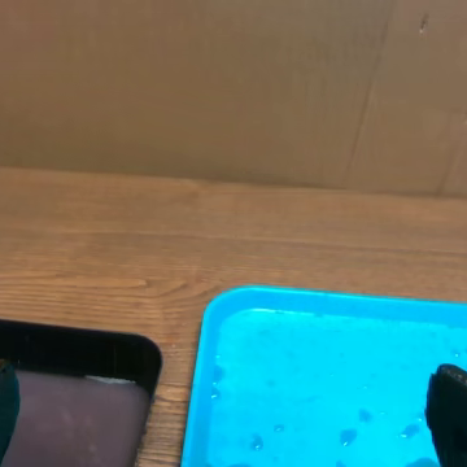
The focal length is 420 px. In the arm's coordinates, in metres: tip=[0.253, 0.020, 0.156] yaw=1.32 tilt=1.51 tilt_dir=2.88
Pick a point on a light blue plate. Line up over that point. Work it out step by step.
Light blue plate: at (318, 361)
Going straight down, the gripper lands: below the image
Offset right in the image: about 0.086 m
Offset up in the image: about 0.167 m
Image right, in the arm's axes = (cos(yaw), sin(yaw)) = (cos(1.32), sin(1.32)) = (0.248, 0.969)
Image up, in the arm's axes = (-sin(yaw), cos(yaw)) = (-0.969, 0.248)
Move = offset right * image right + offset up * image up = 0.086 * (0.248, 0.969) + 0.167 * (-0.969, 0.248) = (-0.140, 0.125) m
Goal = tip + move = (0.253, 0.020) + (-0.140, 0.125) = (0.113, 0.145) m
Distance to move = sqrt((-0.140)^2 + 0.125^2) = 0.188 m
Lined up before moving (within 0.02 m)? 0.188 >= 0.02, so no
